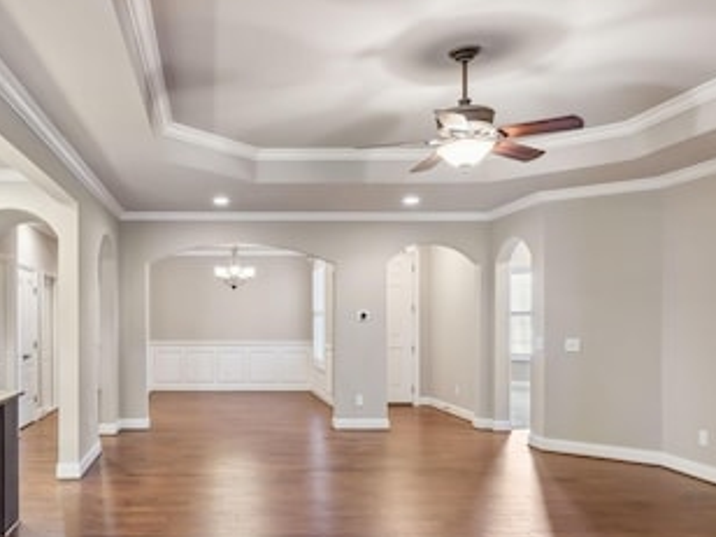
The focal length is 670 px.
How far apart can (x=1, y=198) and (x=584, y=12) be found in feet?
14.8

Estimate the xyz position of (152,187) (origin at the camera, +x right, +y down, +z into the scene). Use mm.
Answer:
(-1959, -769, 6114)

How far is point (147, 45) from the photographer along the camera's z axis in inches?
138

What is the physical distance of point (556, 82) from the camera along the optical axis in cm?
494

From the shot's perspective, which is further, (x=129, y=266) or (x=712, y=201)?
(x=129, y=266)

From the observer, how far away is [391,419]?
8.97 m

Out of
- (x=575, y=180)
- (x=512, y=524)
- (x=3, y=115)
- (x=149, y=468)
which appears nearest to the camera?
(x=3, y=115)

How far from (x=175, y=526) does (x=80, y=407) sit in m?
1.73

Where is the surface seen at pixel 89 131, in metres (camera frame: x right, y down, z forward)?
(-1.80, -0.92, 4.28)

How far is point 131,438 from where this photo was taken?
23.3 feet

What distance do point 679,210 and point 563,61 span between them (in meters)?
2.66

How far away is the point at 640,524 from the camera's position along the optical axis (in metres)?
4.77

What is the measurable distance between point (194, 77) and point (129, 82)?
848mm

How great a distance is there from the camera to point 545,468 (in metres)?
6.35

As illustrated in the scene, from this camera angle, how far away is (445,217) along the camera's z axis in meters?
8.46

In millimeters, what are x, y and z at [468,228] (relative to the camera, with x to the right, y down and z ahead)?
(1221, -443, 8561)

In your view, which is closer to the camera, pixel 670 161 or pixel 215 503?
pixel 215 503

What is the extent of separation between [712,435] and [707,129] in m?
2.53

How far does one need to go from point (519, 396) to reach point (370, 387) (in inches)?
168

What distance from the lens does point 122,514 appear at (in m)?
4.27

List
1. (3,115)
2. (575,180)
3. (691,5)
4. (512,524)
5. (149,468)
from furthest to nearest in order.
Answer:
(575,180)
(149,468)
(512,524)
(691,5)
(3,115)

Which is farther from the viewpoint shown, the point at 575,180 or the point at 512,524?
the point at 575,180

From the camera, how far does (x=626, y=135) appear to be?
6064 millimetres
